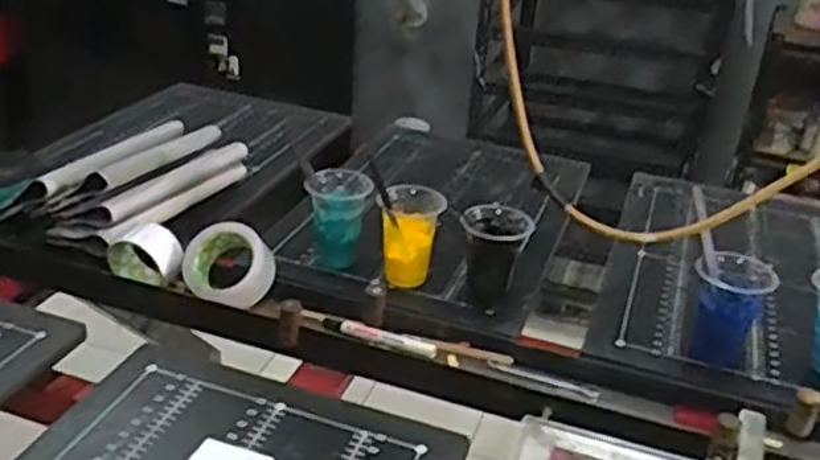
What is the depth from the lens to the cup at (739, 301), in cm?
101.6
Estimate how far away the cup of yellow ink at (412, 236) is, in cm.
112.9
